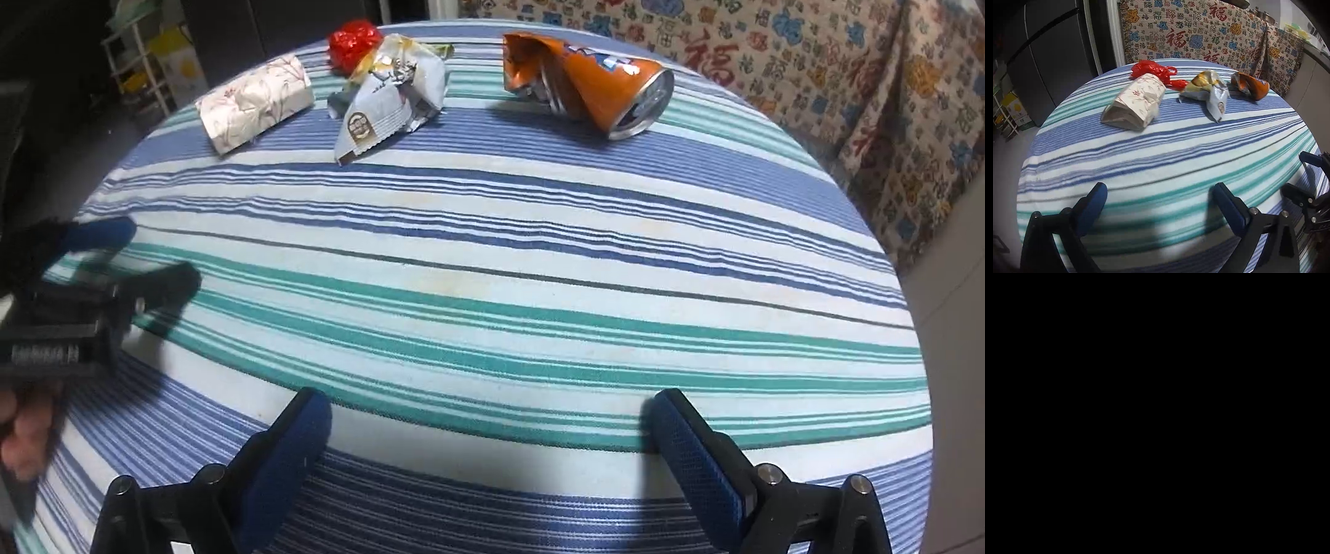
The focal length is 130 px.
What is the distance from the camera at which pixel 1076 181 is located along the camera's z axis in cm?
11.4

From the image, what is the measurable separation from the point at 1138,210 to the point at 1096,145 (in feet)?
0.293

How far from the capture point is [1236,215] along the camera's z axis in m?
0.066

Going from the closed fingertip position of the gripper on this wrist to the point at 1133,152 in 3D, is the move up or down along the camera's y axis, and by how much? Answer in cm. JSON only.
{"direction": "up", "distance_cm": 2.8}

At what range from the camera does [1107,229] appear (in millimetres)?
88

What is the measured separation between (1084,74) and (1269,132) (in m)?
0.880

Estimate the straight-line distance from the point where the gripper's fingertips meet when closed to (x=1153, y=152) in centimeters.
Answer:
2.9

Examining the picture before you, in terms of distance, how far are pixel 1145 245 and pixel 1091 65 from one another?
82.2cm

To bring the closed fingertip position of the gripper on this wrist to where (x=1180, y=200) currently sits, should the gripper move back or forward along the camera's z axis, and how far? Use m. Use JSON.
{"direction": "back", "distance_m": 0.025}

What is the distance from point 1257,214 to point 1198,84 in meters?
0.169

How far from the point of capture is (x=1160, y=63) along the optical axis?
0.302m

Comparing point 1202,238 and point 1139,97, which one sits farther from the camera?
point 1139,97

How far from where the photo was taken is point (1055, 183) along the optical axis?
4.32 inches

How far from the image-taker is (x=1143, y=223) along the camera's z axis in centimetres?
9.4

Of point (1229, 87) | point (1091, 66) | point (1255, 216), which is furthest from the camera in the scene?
point (1091, 66)

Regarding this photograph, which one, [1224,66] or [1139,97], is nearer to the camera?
[1139,97]

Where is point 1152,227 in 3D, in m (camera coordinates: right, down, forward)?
(-0.006, 0.068, 0.092)

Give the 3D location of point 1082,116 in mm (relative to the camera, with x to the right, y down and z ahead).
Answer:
(-122, -46, 175)

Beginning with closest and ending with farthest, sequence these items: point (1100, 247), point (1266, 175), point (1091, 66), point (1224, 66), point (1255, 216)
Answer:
point (1255, 216) < point (1100, 247) < point (1266, 175) < point (1224, 66) < point (1091, 66)

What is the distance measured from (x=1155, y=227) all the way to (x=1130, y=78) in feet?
0.877

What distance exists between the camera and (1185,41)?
1.814 ft

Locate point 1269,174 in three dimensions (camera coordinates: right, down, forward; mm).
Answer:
(136, 36, 115)

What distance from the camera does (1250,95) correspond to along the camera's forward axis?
20.3 cm

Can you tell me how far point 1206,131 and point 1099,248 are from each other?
17.3cm

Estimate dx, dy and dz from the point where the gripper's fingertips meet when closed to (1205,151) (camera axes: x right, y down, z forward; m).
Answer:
(0.051, -0.028, 0.007)

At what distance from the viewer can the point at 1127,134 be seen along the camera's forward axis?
0.152 m

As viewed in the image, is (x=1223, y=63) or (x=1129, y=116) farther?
(x=1223, y=63)
